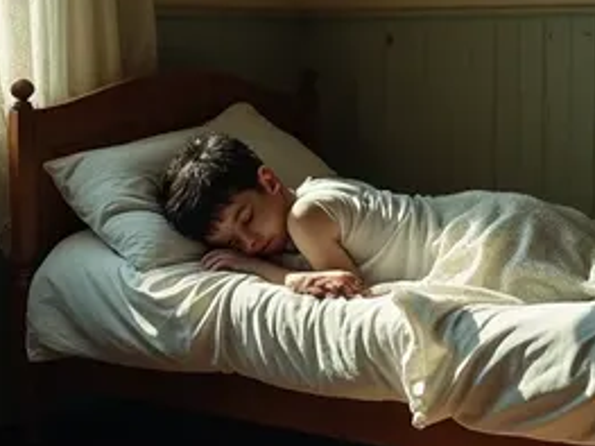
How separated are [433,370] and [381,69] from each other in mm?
1763

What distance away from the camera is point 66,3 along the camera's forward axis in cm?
345

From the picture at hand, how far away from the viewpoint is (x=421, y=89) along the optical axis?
13.4ft

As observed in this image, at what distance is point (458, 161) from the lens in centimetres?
403

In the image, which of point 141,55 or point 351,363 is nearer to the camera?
point 351,363

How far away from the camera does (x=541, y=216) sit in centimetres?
296

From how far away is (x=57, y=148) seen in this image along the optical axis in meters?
3.40

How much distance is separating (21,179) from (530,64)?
4.78 feet

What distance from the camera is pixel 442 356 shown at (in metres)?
2.56

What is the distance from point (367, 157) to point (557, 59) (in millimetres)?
723

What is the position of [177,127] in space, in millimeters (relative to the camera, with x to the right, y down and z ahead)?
(-320, -256, 3697)

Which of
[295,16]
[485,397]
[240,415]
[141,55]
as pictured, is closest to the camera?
[485,397]

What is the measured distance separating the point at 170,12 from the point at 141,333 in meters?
1.18

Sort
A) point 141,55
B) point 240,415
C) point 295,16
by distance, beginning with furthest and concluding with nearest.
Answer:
point 295,16, point 141,55, point 240,415

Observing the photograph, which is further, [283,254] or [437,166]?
[437,166]

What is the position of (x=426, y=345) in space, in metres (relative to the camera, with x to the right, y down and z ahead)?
(0.24, 0.23, 2.57)

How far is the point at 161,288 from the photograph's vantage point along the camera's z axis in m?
3.02

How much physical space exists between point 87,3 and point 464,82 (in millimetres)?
1145

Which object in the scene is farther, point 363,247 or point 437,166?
point 437,166

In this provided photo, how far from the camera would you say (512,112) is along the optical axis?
12.8 feet

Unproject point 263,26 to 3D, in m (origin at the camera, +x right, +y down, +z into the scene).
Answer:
(-0.10, -0.61, 4.23)

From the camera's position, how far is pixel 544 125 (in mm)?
3837

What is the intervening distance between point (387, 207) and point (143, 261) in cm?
56
